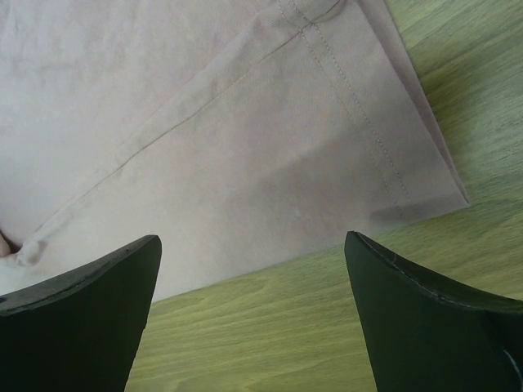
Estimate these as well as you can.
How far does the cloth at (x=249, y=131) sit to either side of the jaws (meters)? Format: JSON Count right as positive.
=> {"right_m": -0.002}
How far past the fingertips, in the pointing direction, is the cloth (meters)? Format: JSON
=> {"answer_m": 0.062}
